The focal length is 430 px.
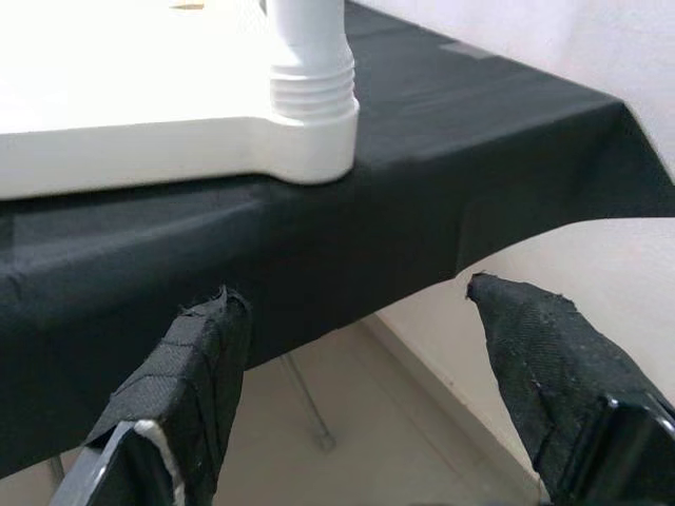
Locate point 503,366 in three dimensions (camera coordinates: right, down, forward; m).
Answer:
(0.034, 0.024, 0.089)

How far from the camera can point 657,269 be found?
0.448 m

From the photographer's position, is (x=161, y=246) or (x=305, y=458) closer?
(x=161, y=246)

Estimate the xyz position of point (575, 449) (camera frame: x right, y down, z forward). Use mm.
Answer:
(36, 31, 66)

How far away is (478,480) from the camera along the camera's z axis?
793 mm

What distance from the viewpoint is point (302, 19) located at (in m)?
0.188

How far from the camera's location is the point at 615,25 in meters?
0.390

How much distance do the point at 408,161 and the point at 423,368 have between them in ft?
2.274

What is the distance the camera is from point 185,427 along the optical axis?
0.214 ft

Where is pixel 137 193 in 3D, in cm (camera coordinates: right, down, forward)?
(-10.5, -3.1, 21.7)

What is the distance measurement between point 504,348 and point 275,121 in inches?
6.46

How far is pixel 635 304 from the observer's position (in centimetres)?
47.8

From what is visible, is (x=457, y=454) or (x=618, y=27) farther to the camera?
(x=457, y=454)

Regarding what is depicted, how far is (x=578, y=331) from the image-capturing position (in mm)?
73

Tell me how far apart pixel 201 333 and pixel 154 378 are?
0.47 inches

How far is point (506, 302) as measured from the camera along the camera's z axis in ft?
0.295

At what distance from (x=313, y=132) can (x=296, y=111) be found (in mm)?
13

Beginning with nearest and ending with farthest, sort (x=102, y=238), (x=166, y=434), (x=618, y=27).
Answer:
(x=166, y=434) < (x=102, y=238) < (x=618, y=27)

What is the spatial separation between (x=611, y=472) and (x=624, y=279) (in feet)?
1.639

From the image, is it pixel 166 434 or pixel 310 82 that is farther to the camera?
pixel 310 82

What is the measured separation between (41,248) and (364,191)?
15.5cm

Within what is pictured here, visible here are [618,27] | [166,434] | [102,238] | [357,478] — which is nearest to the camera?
[166,434]

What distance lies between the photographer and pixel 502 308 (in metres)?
0.091
